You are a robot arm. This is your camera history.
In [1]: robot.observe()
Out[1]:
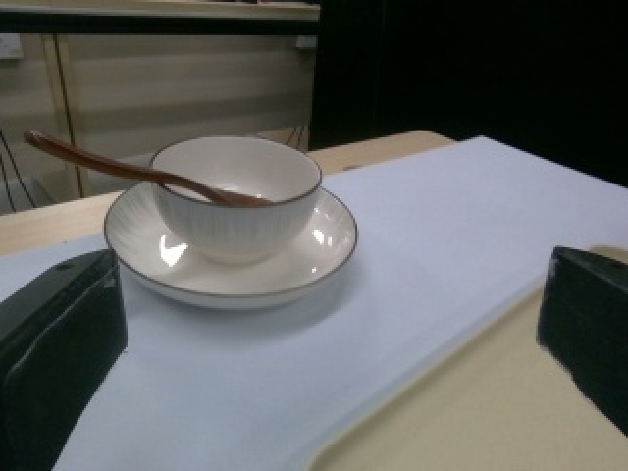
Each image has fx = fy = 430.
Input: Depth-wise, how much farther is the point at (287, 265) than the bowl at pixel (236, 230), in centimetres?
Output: 5.9 centimeters
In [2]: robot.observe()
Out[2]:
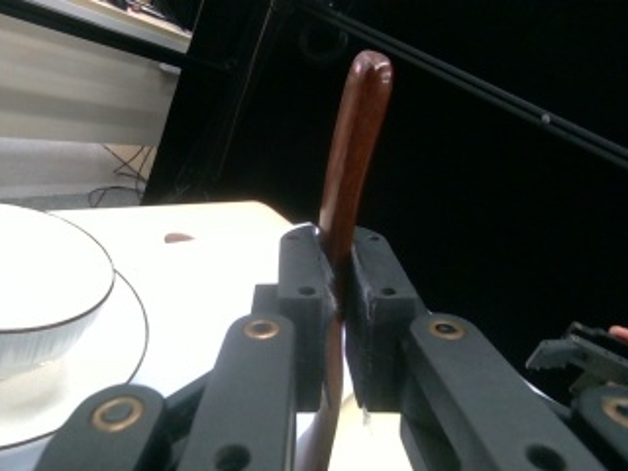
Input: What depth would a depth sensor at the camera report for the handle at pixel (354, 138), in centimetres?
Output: 8.4 centimeters
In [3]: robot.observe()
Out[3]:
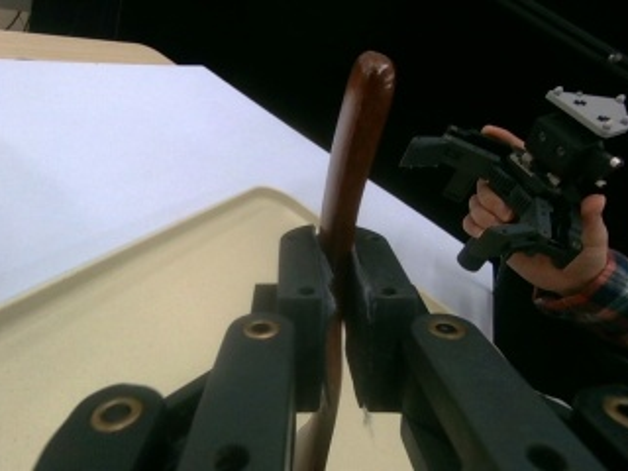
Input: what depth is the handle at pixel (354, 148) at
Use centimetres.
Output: 8.3 centimeters
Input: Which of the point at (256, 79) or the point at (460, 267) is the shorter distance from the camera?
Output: the point at (460, 267)
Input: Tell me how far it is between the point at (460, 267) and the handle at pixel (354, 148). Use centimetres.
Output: 47.0 centimeters
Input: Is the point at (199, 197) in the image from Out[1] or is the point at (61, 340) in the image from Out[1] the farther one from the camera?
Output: the point at (199, 197) in the image from Out[1]
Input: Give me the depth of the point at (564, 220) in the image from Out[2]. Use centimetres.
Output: 111.4 centimeters
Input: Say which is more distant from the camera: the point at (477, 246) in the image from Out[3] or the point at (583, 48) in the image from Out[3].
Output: the point at (583, 48) in the image from Out[3]
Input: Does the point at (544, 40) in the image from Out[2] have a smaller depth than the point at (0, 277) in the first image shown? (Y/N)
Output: N
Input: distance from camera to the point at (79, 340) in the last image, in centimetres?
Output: 19.1 centimeters
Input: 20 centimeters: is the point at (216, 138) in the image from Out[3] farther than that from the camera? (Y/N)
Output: Y
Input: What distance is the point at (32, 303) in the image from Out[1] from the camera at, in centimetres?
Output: 6.4 centimeters
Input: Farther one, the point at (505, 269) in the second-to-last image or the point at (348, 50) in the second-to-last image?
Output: the point at (348, 50) in the second-to-last image
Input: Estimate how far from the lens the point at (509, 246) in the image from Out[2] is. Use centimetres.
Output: 119.2 centimeters
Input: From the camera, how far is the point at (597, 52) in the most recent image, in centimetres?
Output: 99.2 centimeters
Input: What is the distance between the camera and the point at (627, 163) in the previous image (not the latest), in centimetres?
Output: 101.8 centimeters
